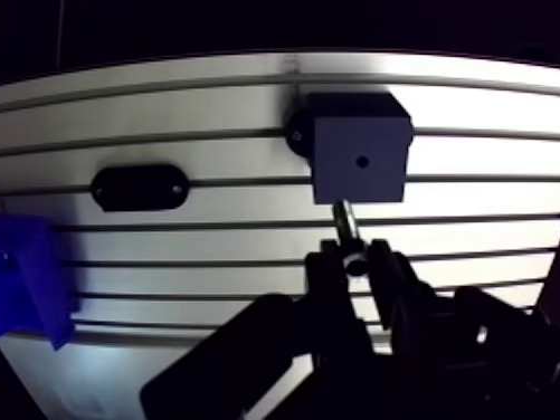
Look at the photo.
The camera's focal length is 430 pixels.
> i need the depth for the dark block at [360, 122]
approx. 31.2 cm
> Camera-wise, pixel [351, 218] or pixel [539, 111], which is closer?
pixel [351, 218]
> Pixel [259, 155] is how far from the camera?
approx. 40.2 cm
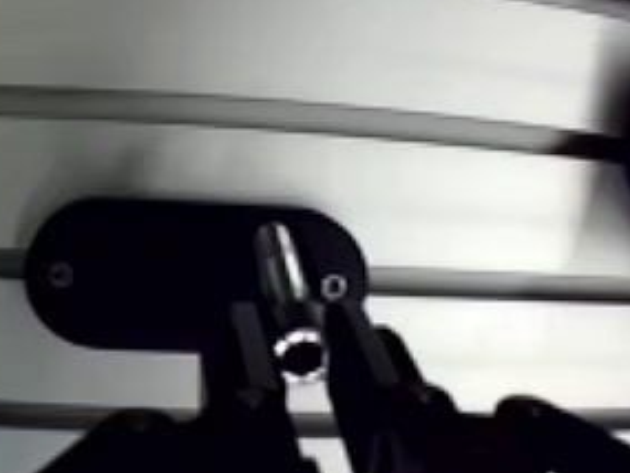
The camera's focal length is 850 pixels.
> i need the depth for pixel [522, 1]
approx. 27.0 cm
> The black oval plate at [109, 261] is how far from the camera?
approx. 24.3 cm
